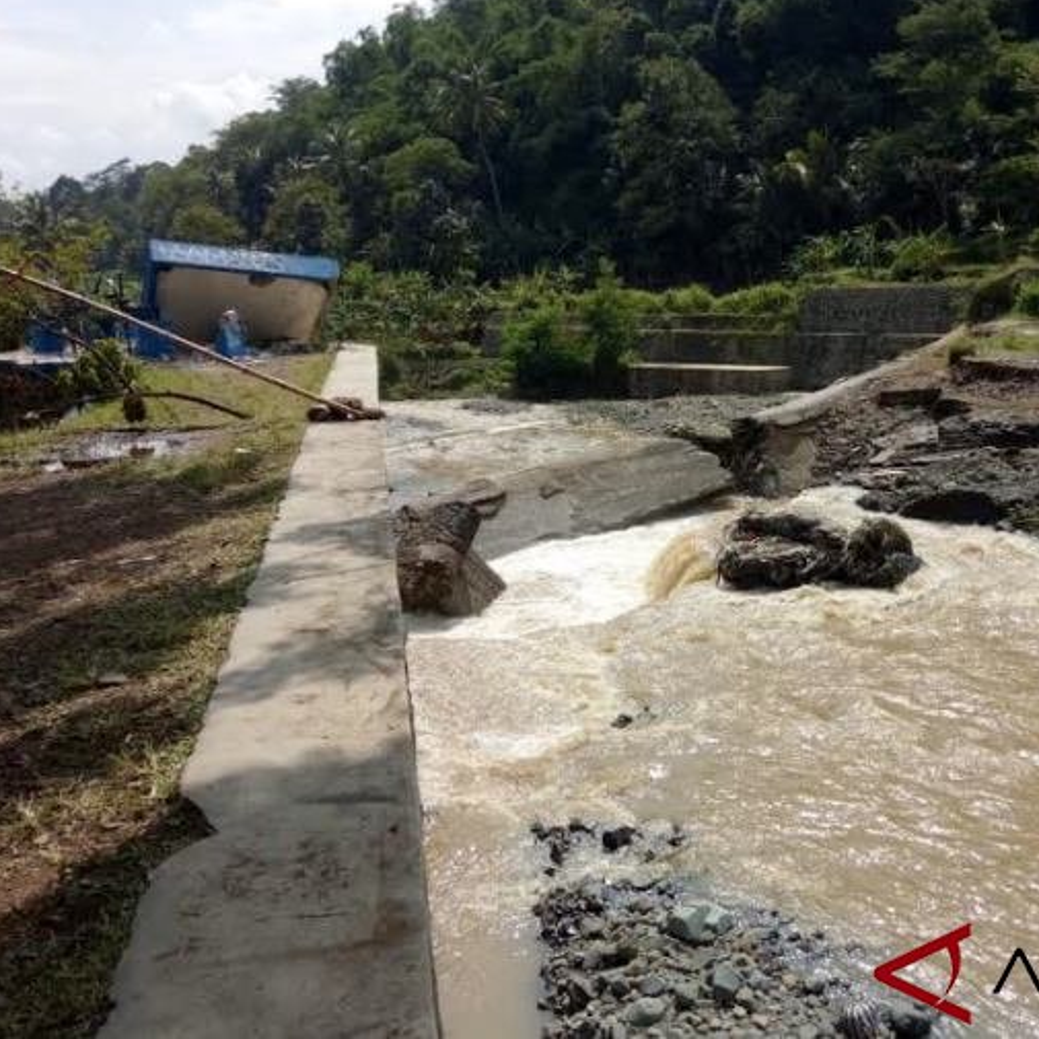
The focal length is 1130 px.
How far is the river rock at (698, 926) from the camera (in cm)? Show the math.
Edge pixels: (664, 923), (733, 923)
Physical span ~ 23.9 cm
Span in pixels = 733 - 664 = 69 px
Distance from the camera = focal length * physical span / span in pixels = 1130 * 23.9 / 69 = 391.4 cm
